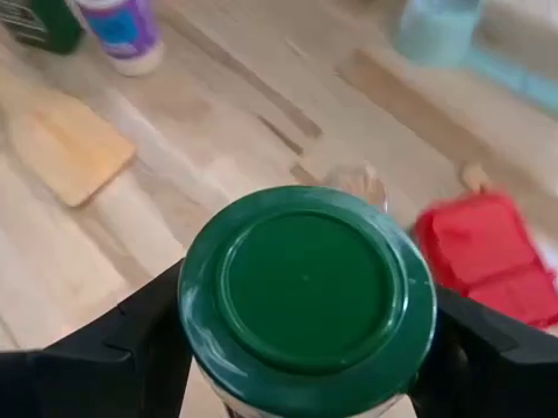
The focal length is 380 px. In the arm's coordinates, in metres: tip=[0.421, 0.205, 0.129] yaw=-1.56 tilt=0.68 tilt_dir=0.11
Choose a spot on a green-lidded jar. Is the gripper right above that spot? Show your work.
Green-lidded jar: at (308, 302)
Going straight down, the gripper lands at: (290, 274)
Gap right in the image: about 0.002 m
Gap up in the image: about -0.011 m
Image right, in the arm's axes = (cos(yaw), sin(yaw)) = (cos(-1.56), sin(-1.56)) = (0.011, -1.000)
Image up, in the arm's axes = (-sin(yaw), cos(yaw)) = (1.000, 0.011)
Move = gap right * image right + gap up * image up = 0.002 * (0.011, -1.000) + (-0.011) * (1.000, 0.011) = (-0.011, -0.002) m
Target = tip + move = (0.421, 0.205) + (-0.011, -0.002) = (0.410, 0.203) m
Length of the move = sqrt((-0.011)^2 + (-0.002)^2) = 0.011 m
Lined up (within 0.02 m)? 0.011 < 0.02, so yes
